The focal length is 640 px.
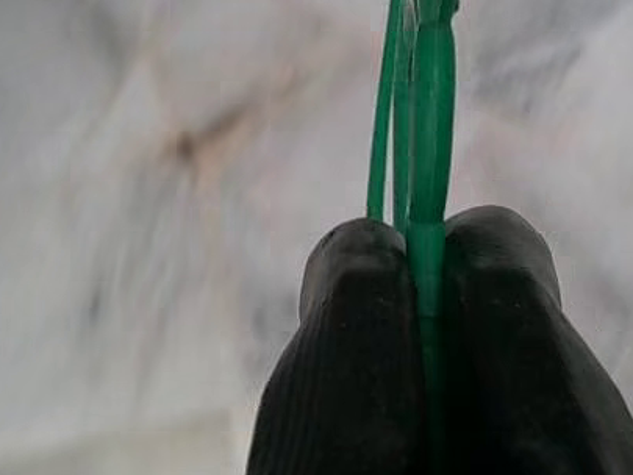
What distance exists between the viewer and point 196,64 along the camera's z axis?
2.685ft

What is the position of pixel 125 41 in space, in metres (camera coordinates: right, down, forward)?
(-0.249, -0.258, 0.845)

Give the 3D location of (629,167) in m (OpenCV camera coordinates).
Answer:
(0.343, -0.076, 0.663)

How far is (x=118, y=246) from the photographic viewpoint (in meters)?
0.806

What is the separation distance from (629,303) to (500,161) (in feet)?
0.671

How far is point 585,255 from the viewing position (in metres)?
0.661

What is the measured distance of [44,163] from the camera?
852mm

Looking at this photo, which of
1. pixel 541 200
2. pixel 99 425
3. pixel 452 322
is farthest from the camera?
pixel 99 425

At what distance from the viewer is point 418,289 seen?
7.5cm

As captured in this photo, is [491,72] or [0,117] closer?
[491,72]

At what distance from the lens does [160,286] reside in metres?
0.779

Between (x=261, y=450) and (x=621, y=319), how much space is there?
670 mm

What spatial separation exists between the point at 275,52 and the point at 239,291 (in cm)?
30.1

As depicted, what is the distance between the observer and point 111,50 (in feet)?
2.781

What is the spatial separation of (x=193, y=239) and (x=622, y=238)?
0.491 m

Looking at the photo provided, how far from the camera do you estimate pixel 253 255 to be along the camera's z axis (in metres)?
0.748

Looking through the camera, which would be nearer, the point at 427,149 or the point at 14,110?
the point at 427,149

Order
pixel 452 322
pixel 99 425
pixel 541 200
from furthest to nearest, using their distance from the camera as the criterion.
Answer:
pixel 99 425, pixel 541 200, pixel 452 322

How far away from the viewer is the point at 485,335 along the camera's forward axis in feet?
0.215

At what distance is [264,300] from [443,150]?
0.666 metres

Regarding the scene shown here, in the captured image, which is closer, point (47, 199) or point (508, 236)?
point (508, 236)

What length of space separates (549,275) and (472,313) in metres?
0.015

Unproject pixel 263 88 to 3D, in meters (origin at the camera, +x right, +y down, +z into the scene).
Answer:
(-0.065, -0.186, 0.790)
